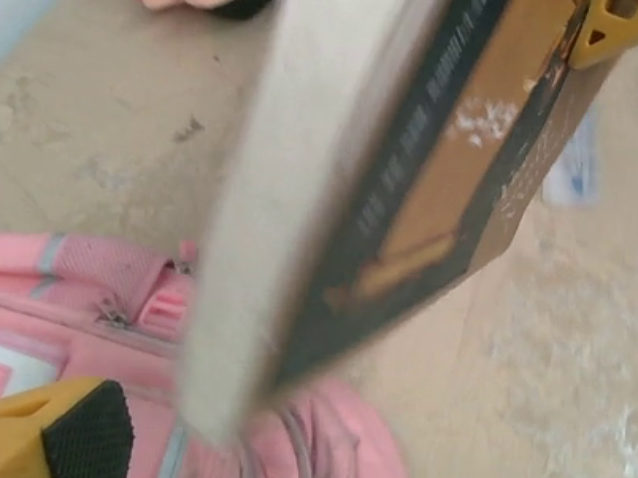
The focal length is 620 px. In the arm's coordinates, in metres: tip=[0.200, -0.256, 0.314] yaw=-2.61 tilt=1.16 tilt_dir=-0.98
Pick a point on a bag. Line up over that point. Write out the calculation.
Bag: pixel (10, 315)
Where the gripper would land: below the picture
Offset right in the picture ≈ -0.275 m
Offset up in the picture ≈ 0.150 m
Picture right, in the arm's axes = (cos(yaw), sin(yaw)) = (cos(-2.61), sin(-2.61)) = (-0.862, -0.507)
Picture up, in the arm's axes = (-sin(yaw), cos(yaw)) = (0.507, -0.862)
Move = offset right × picture right + offset up × picture up = -0.275 × (-0.862, -0.507) + 0.150 × (0.507, -0.862) = (0.313, 0.010) m
Target = tip + move = (0.200, -0.256) + (0.313, 0.010) = (0.513, -0.246) m
Length of the move = √(0.313² + 0.010²) = 0.313 m
Lined up before the move (within 0.02 m)? 0.313 ≥ 0.02, so no
